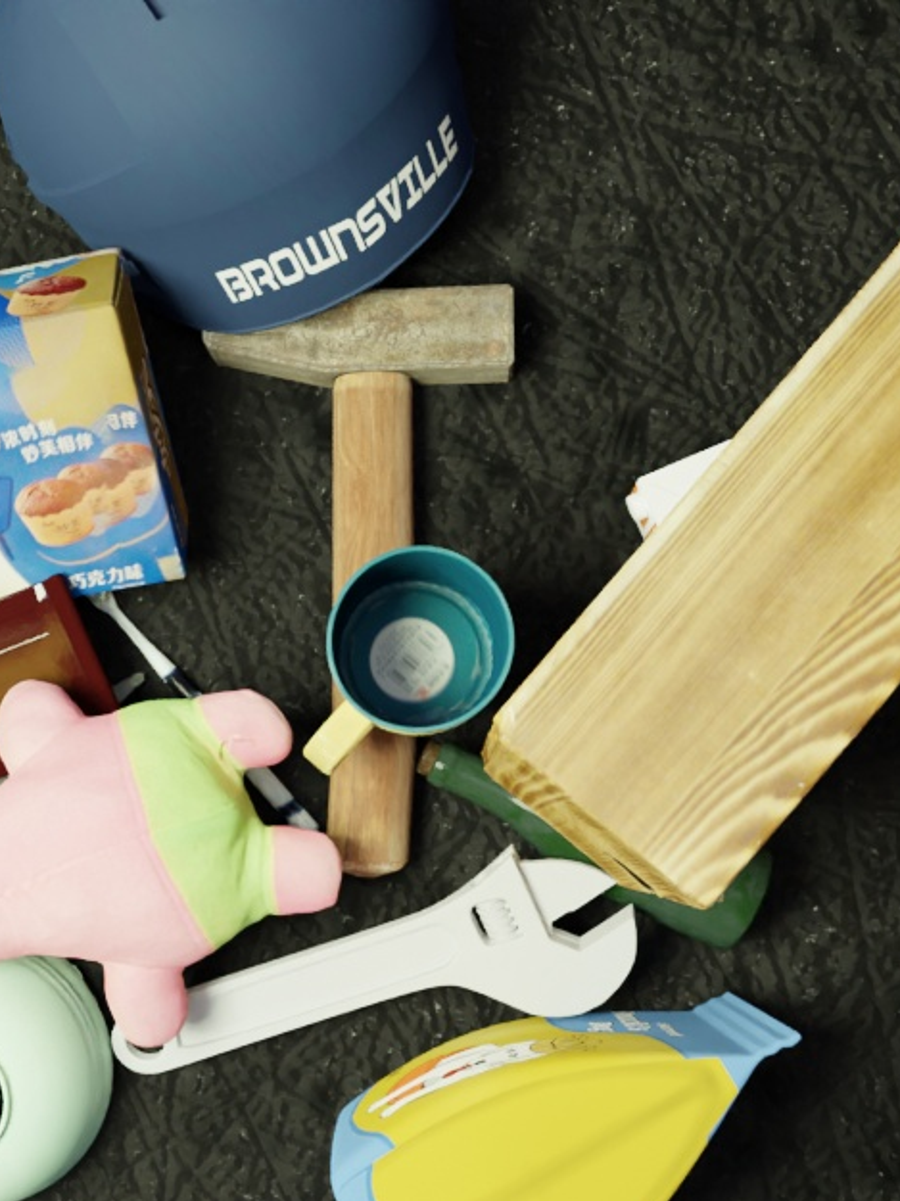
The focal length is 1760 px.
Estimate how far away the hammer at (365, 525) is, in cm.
90.4
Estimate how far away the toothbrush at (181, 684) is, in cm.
92.3
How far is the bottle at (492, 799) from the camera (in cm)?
86.4
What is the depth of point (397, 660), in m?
0.78
